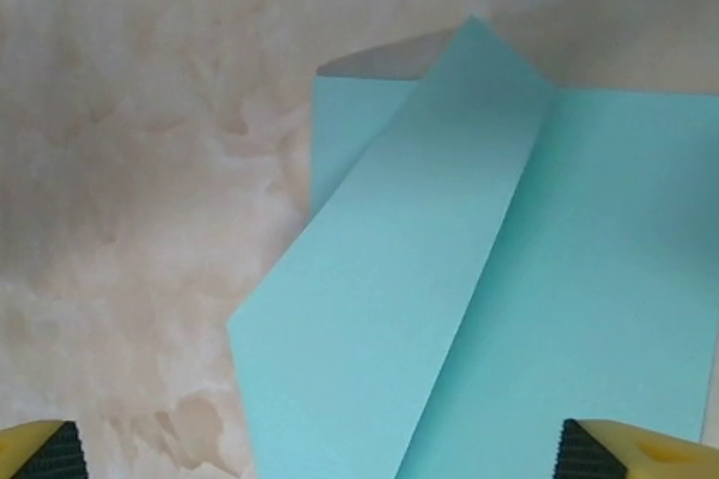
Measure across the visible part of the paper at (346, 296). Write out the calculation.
Actual size: about 4.4 cm
Endpoints: (276, 266), (450, 340)
Apparent size = sqrt((450 - 276)^2 + (340 - 266)^2) = 189 px
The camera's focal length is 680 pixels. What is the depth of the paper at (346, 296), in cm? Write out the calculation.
Depth = focal length * actual size / apparent size = 680 * 4.4 / 189 = 15.8 cm
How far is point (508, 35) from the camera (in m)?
0.14
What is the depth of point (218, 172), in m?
0.20
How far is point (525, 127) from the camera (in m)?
0.13
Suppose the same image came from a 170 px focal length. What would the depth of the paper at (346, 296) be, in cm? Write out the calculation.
Depth = focal length * actual size / apparent size = 170 * 4.4 / 189 = 4.0 cm
